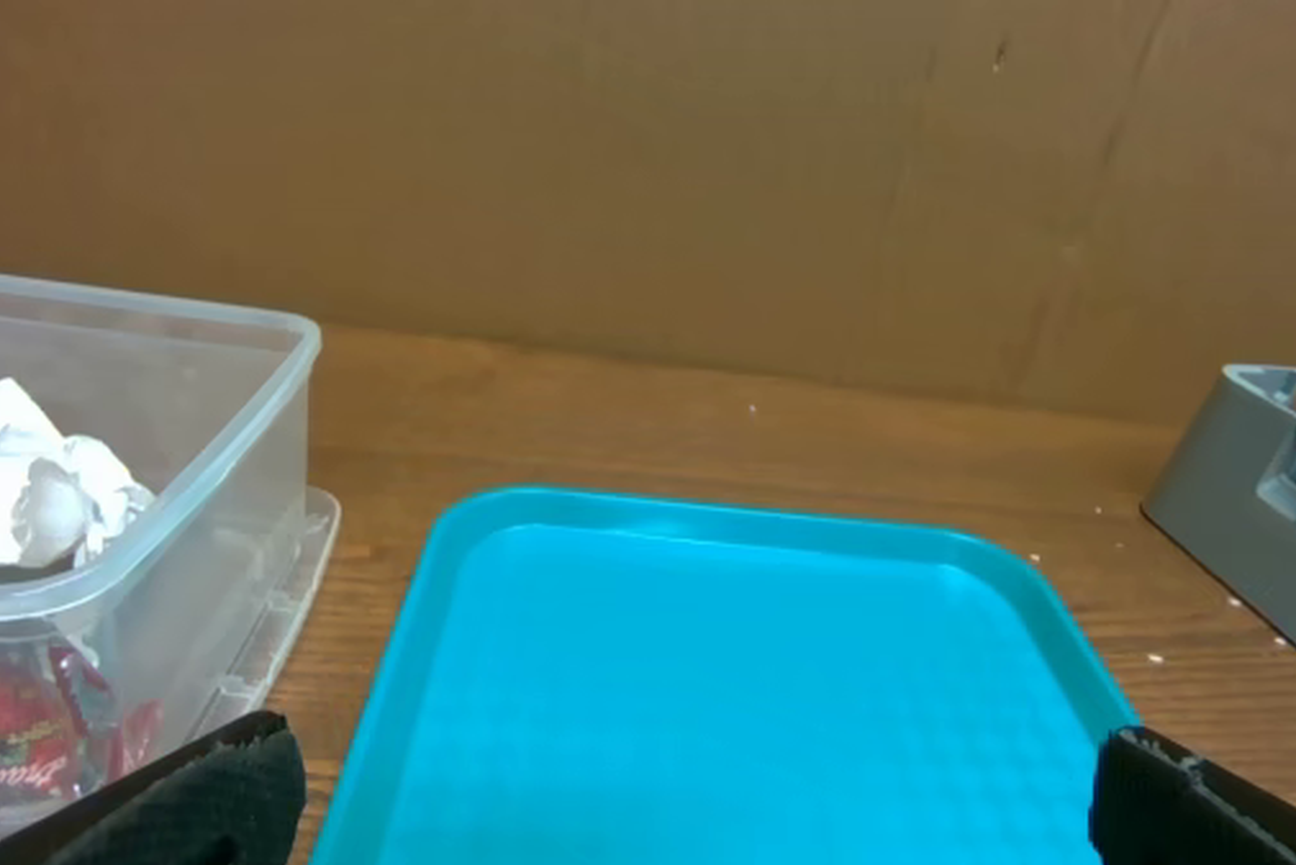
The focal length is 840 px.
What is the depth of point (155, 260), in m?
0.554
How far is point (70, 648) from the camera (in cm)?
19.7
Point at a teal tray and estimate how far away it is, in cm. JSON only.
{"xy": [745, 717], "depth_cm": 32.6}
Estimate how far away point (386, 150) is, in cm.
53.1
